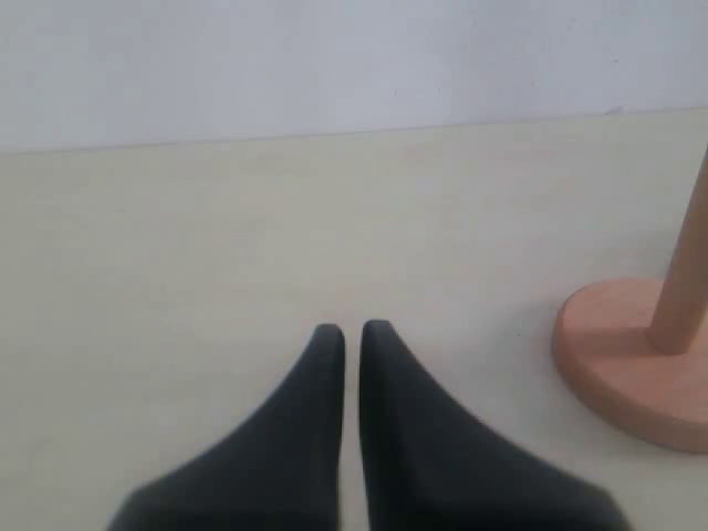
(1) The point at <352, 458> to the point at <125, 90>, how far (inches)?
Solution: The Euclidean distance from the point at <352, 458> to the point at <125, 90> measures 19.5 inches.
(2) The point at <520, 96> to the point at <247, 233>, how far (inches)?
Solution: The Euclidean distance from the point at <520, 96> to the point at <247, 233> measures 14.5 inches.
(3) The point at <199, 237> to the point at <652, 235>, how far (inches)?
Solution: The Euclidean distance from the point at <199, 237> to the point at <652, 235> measures 14.8 inches.
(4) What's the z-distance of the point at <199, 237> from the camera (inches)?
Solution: The z-distance from the camera to the point at <199, 237> is 18.7 inches.
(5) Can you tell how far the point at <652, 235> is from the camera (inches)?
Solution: The distance from the camera to the point at <652, 235> is 17.5 inches.
